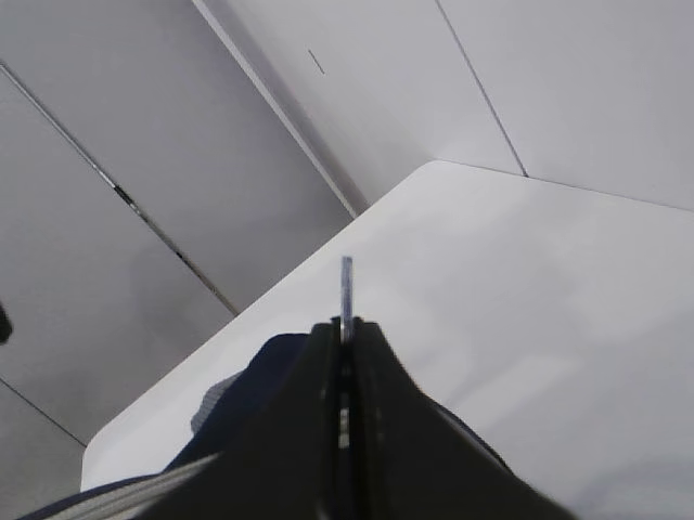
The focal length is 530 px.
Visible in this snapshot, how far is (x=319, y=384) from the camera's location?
0.088 m

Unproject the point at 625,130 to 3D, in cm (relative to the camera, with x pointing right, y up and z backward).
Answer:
(22.0, 8.7, -42.8)

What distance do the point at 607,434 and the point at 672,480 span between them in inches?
1.73

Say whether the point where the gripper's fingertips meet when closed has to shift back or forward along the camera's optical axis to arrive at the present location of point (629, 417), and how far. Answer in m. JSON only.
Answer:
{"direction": "forward", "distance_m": 0.207}

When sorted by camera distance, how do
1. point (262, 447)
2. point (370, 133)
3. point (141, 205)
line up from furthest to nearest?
point (141, 205)
point (370, 133)
point (262, 447)

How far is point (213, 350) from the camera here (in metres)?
0.724

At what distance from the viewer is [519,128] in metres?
0.543

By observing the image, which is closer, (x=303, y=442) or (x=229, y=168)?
(x=303, y=442)

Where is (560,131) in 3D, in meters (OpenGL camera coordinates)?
(0.195, 0.100, -0.495)

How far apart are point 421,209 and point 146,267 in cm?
72.3

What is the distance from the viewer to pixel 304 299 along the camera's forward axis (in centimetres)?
68.7

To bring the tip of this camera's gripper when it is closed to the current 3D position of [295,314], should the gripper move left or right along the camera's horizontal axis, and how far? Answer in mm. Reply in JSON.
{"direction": "left", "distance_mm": 67}

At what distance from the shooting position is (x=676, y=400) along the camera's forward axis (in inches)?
12.61

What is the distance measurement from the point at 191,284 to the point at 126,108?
1.310 feet

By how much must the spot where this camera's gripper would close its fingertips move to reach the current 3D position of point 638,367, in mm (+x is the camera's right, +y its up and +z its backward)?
(189, -58, -229)

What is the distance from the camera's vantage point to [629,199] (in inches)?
18.95

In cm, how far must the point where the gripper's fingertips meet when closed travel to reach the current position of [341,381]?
2.6

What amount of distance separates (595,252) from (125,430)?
60.0 centimetres

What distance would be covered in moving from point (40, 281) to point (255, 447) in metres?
1.175

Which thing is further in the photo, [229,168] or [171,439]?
[229,168]

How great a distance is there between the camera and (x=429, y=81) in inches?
24.61

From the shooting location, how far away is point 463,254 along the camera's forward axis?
0.557 m

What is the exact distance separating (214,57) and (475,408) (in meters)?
0.978

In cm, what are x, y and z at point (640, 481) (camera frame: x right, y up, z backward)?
(16.1, -13.4, -29.6)

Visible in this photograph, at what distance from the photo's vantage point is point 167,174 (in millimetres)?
1144

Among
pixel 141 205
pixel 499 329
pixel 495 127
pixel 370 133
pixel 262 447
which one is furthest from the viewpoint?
pixel 141 205

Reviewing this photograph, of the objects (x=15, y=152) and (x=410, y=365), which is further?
(x=15, y=152)
